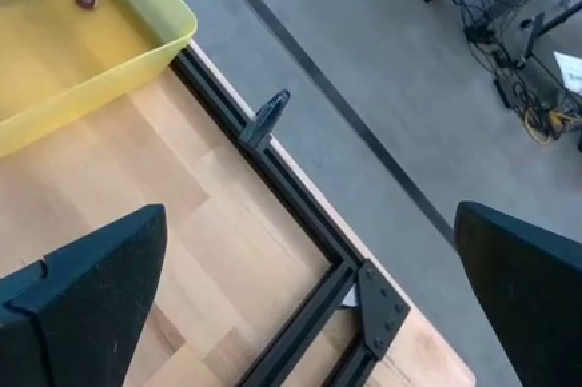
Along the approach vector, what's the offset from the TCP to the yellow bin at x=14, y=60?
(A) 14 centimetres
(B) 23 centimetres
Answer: B
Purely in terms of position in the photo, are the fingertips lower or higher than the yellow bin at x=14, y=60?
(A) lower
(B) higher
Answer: A
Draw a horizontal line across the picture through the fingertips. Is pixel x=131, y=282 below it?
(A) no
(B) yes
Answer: B
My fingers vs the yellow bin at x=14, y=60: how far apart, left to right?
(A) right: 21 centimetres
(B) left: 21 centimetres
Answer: B
